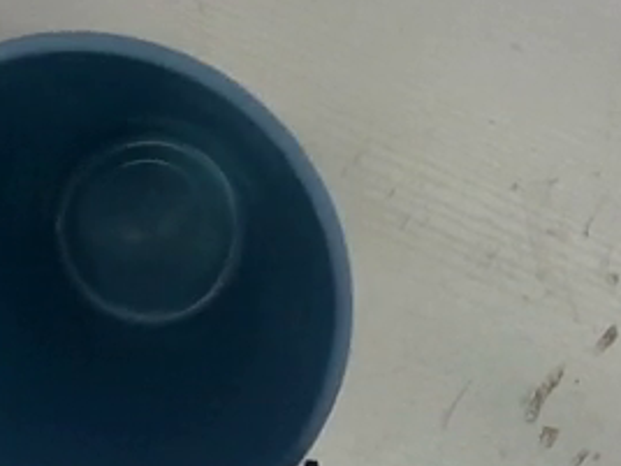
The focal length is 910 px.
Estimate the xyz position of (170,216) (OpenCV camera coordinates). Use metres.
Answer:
(-0.038, -0.004, 0.243)

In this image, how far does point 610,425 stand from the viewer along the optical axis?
0.311 metres

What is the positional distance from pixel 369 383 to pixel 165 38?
5.16 inches

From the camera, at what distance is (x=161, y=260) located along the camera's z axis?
243 mm

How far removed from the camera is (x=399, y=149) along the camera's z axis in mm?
299

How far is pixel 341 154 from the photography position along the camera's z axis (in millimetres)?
298

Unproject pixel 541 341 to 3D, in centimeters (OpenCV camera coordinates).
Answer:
(7.6, 3.7, 30.7)

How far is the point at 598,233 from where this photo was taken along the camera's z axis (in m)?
0.304

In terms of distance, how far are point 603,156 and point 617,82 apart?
0.023 m

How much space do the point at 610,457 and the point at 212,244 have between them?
16.4 centimetres

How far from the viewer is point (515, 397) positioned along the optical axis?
0.309 meters

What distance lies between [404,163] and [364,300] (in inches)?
1.81

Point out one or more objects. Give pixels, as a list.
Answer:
- blue tumbler [82,290]

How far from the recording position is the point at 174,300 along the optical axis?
245mm

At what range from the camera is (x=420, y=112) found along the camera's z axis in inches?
11.72
